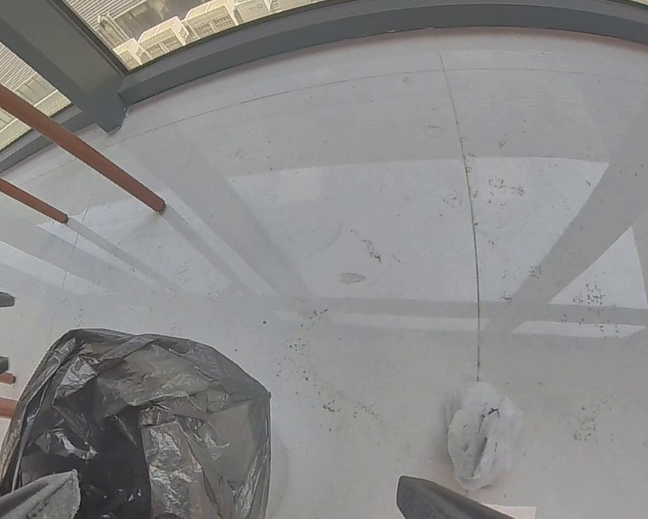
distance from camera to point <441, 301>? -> 42.1 cm
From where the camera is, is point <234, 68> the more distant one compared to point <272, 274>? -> yes
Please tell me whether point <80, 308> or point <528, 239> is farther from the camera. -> point <80, 308>
